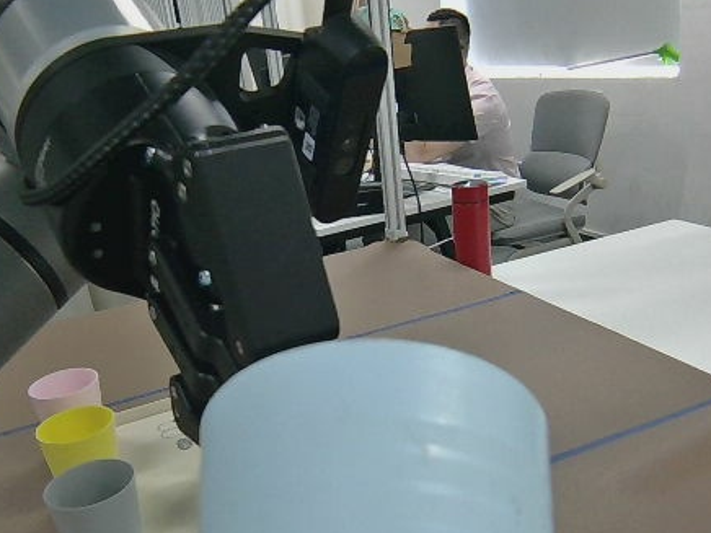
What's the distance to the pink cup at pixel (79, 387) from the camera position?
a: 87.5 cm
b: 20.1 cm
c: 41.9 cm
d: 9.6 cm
a
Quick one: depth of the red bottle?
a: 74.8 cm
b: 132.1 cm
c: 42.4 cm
b
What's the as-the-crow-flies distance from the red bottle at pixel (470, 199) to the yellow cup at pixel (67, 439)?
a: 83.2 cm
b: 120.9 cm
a
